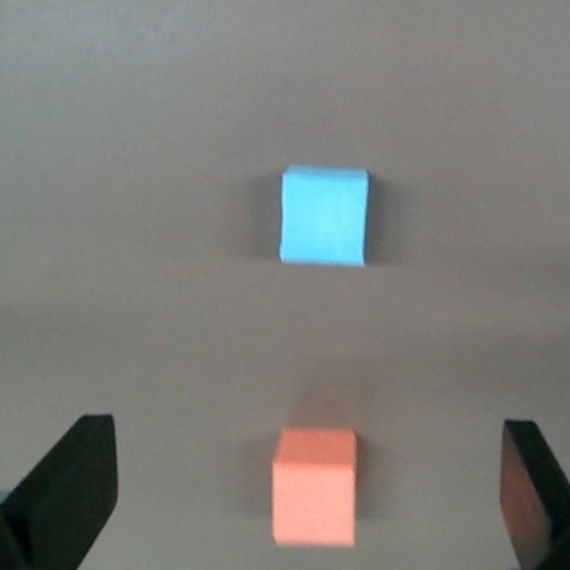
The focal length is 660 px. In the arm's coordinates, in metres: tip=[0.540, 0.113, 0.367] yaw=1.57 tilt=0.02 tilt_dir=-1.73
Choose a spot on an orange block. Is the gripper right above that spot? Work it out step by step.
Orange block: pixel (314, 459)
Going straight down, the gripper lands at: (350, 230)
Gap right in the image ~ -0.031 m
Gap up in the image ~ -0.183 m
Image right, in the arm's axes = (cos(yaw), sin(yaw)) = (cos(1.57), sin(1.57)) = (0.001, 1.000)
Image up, in the arm's axes = (-sin(yaw), cos(yaw)) = (-1.000, 0.001)
Move = gap right * image right + gap up * image up = -0.031 * (0.001, 1.000) + (-0.183) * (-1.000, 0.001) = (0.183, -0.031) m
Target = tip + move = (0.540, 0.113) + (0.183, -0.031) = (0.723, 0.082) m
Length of the move = sqrt(0.183**2 + (-0.031)**2) = 0.186 m
Lined up (within 0.02 m)? 0.186 >= 0.02, so no
